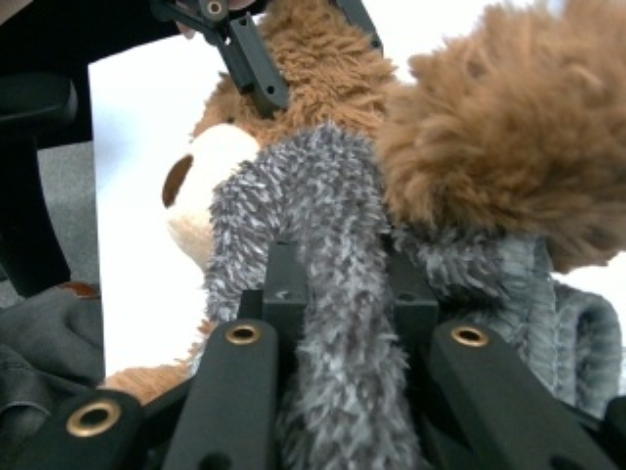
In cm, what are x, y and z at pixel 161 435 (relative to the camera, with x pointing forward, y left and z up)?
(6.4, 2.3, -3.1)

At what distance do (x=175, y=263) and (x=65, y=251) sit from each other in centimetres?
114.2

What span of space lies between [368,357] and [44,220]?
0.505 meters

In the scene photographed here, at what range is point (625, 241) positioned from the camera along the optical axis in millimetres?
87

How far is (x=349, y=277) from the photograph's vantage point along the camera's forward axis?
0.261 ft

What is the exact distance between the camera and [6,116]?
1.150 ft

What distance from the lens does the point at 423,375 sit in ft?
0.241

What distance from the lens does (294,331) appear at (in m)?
0.076

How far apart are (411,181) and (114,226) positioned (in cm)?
26.0

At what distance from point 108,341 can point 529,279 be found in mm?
224

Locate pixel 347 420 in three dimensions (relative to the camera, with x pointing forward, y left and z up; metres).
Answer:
(0.062, -0.005, -0.027)

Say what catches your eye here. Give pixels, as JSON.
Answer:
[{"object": "grey strand", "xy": [335, 214]}]

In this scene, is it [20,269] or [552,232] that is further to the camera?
[20,269]

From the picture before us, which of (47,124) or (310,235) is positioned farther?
(47,124)

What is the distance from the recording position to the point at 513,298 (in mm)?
87

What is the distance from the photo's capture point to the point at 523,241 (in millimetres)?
87

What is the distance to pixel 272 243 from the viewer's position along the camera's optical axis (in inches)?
3.70

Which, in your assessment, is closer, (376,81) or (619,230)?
(619,230)
